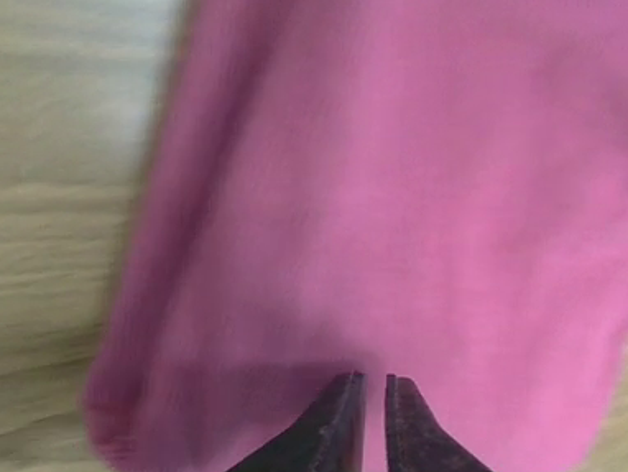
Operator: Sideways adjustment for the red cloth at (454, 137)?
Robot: 2.0 cm to the right to line up with the red cloth at (454, 137).
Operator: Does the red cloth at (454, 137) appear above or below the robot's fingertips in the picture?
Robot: In the picture, the red cloth at (454, 137) is above the robot's fingertips.
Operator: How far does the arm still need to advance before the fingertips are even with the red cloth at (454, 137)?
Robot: Something like 5.9 cm.
